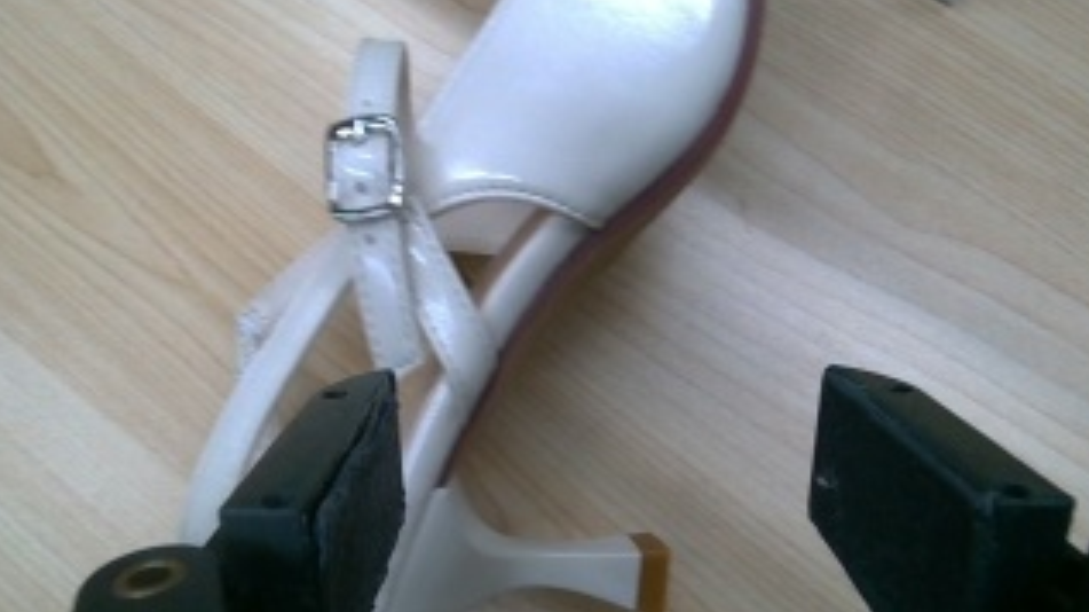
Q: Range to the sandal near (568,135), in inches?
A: 5.0
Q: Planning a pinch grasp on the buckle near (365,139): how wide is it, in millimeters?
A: 12
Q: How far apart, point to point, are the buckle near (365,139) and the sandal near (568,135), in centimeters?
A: 3.4
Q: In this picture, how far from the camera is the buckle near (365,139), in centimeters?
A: 12.0
